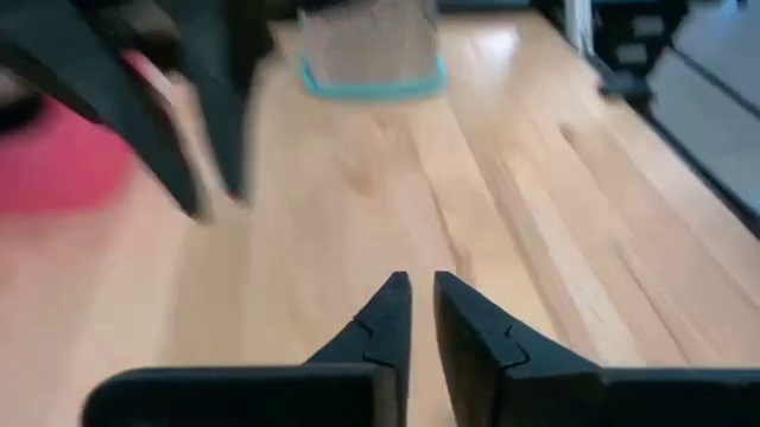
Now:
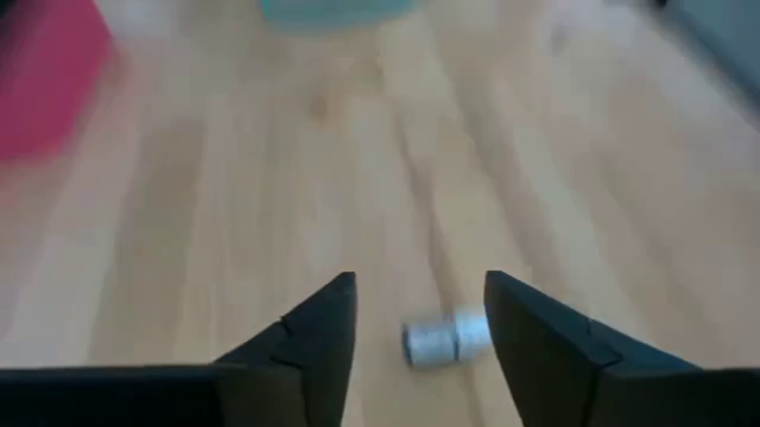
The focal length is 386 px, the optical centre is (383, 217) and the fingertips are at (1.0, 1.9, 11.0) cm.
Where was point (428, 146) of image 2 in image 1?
[462, 222]
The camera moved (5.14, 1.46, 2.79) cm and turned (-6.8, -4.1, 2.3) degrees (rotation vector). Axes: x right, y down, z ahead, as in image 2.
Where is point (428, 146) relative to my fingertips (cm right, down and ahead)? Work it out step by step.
In image 1: (462, 222)
Lens distortion: small
Corrected for the turn = (462, 222) rotated by (6.8, 4.1, -2.3) degrees = (491, 172)
Disparity in x = 491 − 428 = 63 px
Pixels from centre = 491 − 383 = 108 px
Depth = (focal length × move right − pixels from centre × move ahead) ÷ disparity = (386 × 5.14 − 108 × 2.79) ÷ 63 = (1984.04 − 301.32) ÷ 63 = 1682.72 ÷ 63 = 26.7 cm
Right of the camera = (x − centre x) × depth ÷ focal length = (428 − 383) × 26.7 ÷ 386 = 3.1 cm
Down from the camera = (y − centre y) × depth ÷ focal length = (146 − 217) × 26.7 ÷ 386 = -4.9 cm
Offset = (right, down, depth) − fingertips = (3.1, -4.9, 26.7) − (1.0, 1.9, 11.0) = (2.1, -6.8, 15.7) cm
Between the fingers? no
